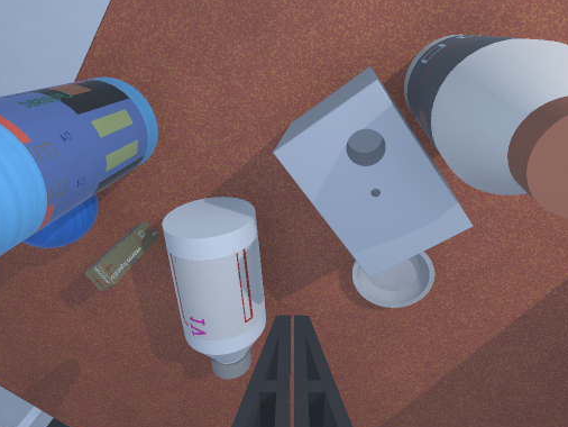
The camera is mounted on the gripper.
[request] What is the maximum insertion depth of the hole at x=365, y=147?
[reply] 22 mm
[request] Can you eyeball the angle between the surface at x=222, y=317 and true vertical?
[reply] 70 degrees
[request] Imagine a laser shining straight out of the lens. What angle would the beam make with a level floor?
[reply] 62 degrees
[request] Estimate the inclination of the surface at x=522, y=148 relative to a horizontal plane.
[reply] 90 degrees
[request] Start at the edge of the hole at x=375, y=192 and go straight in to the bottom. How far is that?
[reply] 7 mm
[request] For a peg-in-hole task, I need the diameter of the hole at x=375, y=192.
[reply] 5 mm
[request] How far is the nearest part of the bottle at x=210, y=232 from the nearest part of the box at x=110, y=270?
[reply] 27 mm
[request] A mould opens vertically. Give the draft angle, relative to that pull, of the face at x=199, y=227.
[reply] 0 degrees
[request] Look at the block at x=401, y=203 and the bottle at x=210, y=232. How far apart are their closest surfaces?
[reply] 49 mm
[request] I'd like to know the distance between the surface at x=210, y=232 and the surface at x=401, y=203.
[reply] 112 mm
